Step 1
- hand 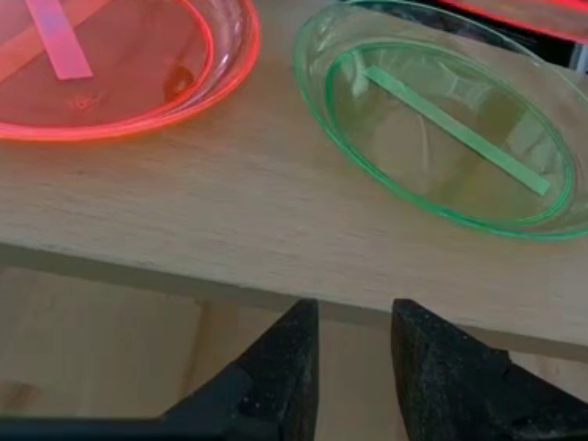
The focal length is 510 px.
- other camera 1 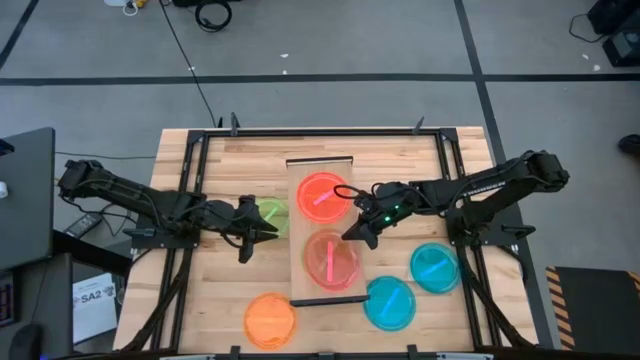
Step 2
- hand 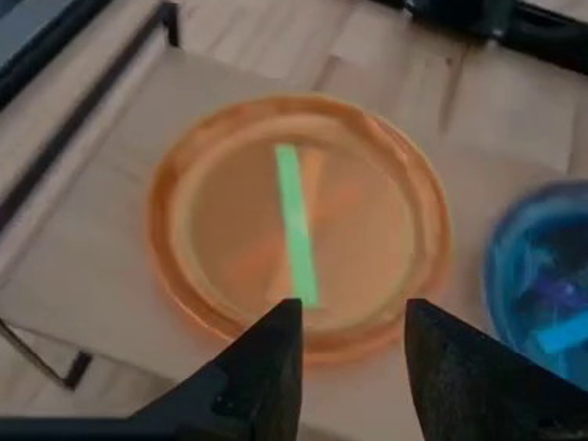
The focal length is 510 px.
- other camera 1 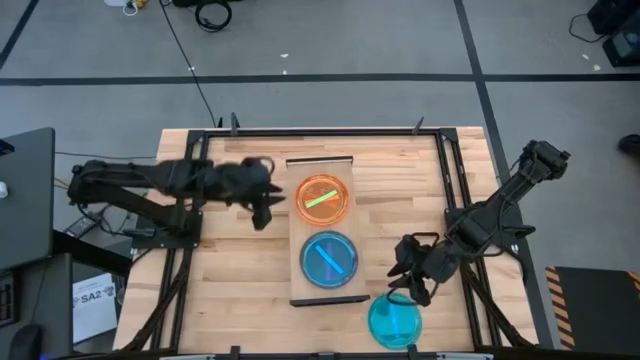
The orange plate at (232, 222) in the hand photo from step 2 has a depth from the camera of 10 in.
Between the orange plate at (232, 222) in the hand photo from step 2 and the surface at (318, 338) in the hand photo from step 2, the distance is 3 in.
